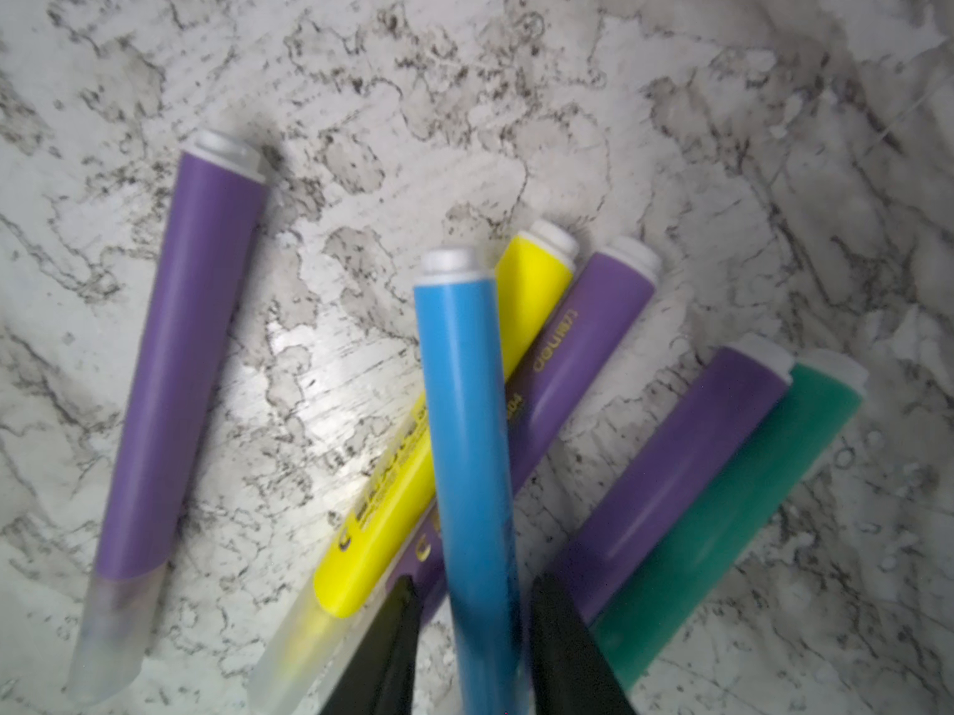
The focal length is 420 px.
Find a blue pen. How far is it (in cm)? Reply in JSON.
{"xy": [458, 376], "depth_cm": 7.3}
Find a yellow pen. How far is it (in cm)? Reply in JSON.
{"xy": [533, 272], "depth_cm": 8.6}
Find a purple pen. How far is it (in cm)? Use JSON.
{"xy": [220, 191], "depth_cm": 8.5}
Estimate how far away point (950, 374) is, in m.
0.105
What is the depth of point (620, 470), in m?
0.110
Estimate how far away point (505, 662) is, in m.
0.087
